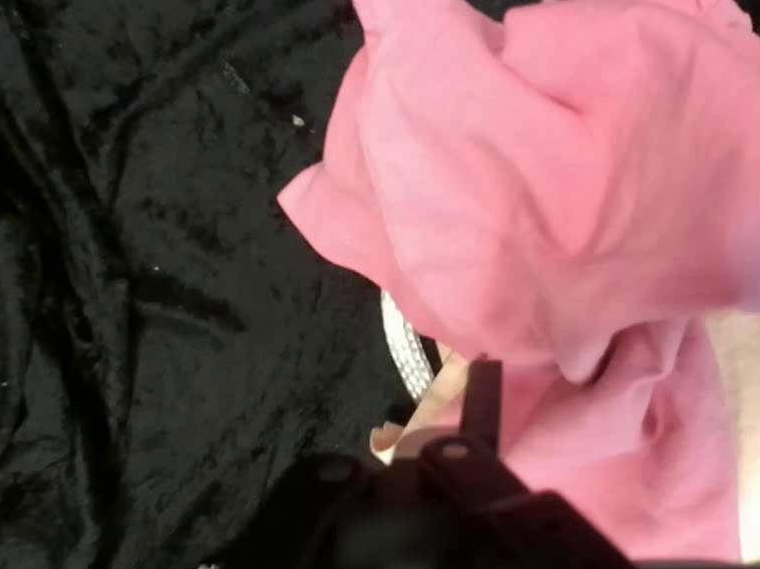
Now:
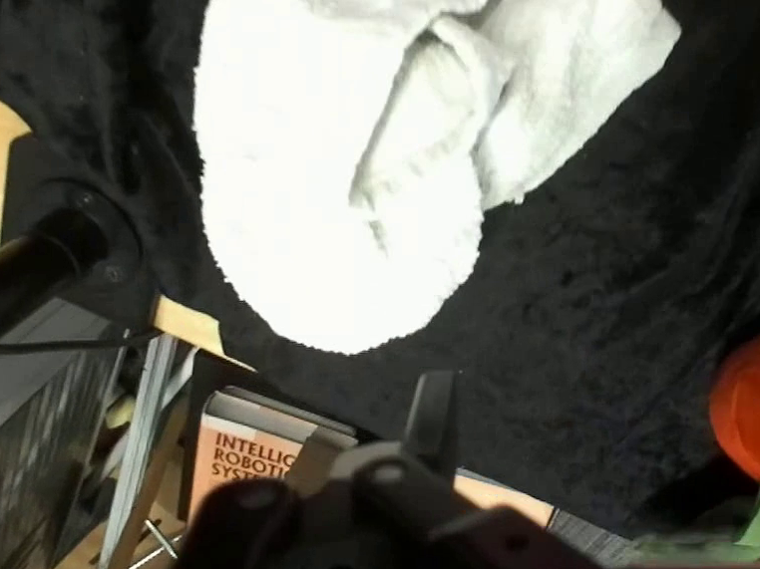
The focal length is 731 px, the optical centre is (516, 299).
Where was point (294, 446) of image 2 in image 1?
out of view
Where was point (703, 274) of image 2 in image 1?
out of view
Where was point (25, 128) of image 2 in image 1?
out of view
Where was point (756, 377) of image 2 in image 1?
out of view
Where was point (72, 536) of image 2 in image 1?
out of view
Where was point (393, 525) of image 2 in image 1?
on the gripper
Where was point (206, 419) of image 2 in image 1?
out of view
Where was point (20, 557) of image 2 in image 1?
out of view
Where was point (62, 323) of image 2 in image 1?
out of view
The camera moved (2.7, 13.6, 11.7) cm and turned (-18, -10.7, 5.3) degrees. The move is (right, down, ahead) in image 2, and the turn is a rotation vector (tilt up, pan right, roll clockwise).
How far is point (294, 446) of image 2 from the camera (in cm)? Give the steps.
Match in image 1: out of view, so can't triangulate
Estimated depth ~ 89.4 cm
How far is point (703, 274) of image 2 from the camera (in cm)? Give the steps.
Match in image 1: out of view, so can't triangulate
Estimated depth ~ 31.9 cm
